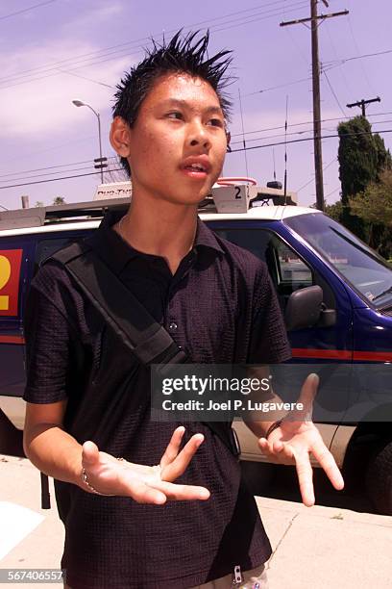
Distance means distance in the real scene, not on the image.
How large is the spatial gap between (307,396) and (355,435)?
2491mm

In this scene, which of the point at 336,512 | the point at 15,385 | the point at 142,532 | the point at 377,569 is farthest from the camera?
the point at 15,385

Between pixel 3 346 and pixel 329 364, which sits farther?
pixel 3 346

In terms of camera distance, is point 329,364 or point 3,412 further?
point 3,412

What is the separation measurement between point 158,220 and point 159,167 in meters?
0.15

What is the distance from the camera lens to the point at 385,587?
2.78 meters

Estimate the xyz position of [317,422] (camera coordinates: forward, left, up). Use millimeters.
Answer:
(3760, -777, -814)

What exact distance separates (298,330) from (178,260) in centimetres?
237

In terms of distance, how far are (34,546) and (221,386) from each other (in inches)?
92.0

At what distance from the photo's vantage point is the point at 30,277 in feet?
15.1

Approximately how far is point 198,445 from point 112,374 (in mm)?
280

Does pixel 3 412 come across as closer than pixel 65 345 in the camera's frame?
No

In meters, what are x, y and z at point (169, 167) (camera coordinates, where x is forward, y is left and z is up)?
(1.42, 0.06, 0.31)

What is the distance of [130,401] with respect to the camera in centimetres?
135

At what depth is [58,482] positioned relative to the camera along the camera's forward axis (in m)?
1.50

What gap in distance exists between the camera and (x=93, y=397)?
4.47 ft

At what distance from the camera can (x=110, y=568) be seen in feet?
4.35

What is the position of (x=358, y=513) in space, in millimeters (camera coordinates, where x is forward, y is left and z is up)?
(3518, -974, -1307)

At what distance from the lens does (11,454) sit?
5.29m

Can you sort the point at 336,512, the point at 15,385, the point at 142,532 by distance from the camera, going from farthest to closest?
the point at 15,385 → the point at 336,512 → the point at 142,532

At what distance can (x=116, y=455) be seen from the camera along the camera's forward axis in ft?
4.41

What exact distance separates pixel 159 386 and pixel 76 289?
0.30m

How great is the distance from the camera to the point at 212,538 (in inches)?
54.7
